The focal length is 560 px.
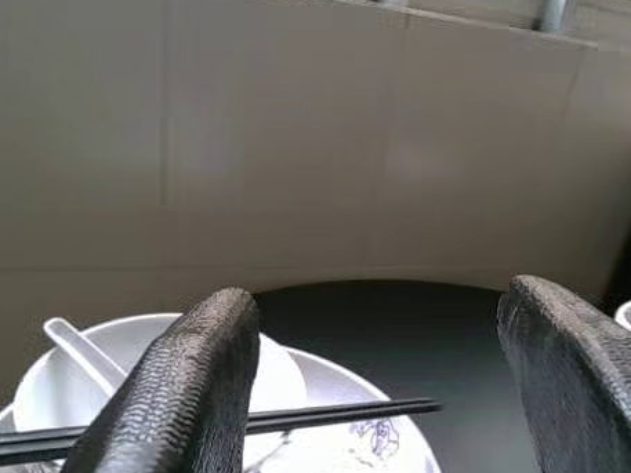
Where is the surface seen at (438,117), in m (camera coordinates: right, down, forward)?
(0.112, -0.108, 0.513)

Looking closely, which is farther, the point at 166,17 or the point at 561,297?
the point at 166,17

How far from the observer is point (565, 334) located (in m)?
0.075

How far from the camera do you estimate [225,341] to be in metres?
0.077

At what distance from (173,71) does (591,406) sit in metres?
0.410

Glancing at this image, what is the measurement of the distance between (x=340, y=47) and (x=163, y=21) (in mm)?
138

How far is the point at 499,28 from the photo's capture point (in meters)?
0.499

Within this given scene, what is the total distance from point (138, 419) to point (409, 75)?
0.467m

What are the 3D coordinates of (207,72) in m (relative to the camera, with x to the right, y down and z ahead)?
(-0.082, -0.124, 0.433)

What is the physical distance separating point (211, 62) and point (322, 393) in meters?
0.262

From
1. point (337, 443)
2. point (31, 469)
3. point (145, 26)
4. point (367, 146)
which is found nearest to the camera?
point (31, 469)

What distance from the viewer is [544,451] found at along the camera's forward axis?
0.081 meters

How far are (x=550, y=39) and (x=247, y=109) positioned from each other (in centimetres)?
29.2

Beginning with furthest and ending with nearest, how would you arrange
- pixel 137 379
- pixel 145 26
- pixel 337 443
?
1. pixel 145 26
2. pixel 337 443
3. pixel 137 379

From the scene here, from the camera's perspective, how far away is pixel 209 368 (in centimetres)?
6.9

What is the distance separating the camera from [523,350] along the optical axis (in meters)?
0.091

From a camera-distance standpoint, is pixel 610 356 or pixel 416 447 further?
pixel 416 447

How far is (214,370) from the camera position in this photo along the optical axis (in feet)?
0.231

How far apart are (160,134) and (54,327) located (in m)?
0.198

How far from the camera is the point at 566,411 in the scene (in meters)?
0.073

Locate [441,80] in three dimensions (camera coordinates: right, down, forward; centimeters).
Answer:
(11.2, -13.8, 50.0)

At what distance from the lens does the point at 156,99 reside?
429 millimetres
